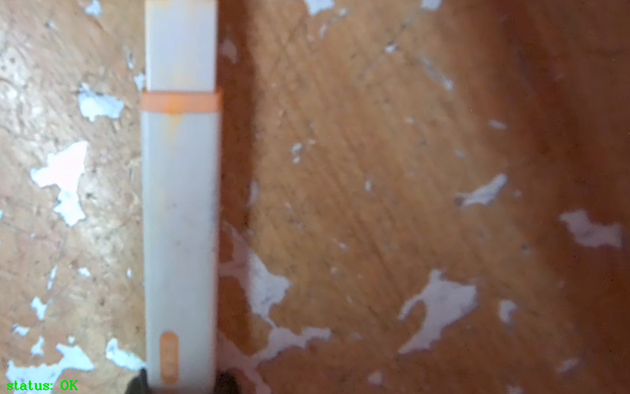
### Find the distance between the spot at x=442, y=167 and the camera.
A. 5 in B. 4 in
B

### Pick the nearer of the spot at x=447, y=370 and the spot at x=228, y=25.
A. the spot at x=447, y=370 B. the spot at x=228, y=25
B

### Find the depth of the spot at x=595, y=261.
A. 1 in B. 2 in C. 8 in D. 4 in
D

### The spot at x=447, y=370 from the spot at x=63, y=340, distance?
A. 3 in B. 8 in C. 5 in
A

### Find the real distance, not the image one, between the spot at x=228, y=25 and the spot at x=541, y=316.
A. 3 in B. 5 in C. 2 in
A

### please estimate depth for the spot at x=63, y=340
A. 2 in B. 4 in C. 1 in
B

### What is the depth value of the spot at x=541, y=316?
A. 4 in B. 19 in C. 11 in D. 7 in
A

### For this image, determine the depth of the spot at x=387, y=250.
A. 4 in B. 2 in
A

